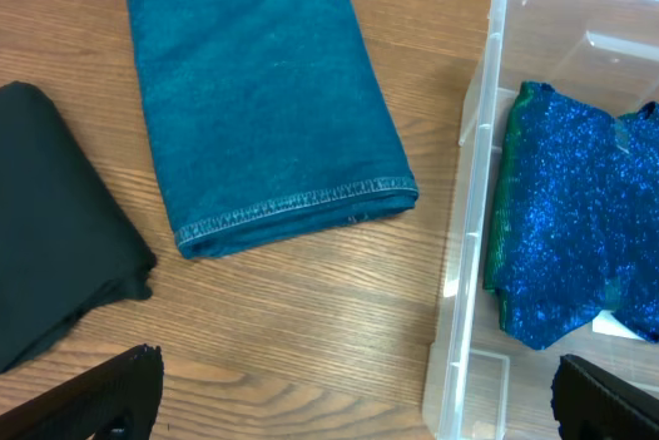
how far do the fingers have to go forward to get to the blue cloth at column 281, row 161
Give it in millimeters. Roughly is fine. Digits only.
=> 264
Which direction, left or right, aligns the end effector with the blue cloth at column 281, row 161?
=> left
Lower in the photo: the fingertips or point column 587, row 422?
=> point column 587, row 422
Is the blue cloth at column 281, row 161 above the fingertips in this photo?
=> yes
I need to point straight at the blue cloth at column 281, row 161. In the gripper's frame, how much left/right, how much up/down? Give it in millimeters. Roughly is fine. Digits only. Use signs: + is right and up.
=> -63, -31
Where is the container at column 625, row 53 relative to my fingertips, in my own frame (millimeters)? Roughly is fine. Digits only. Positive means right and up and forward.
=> 241, 52, 321
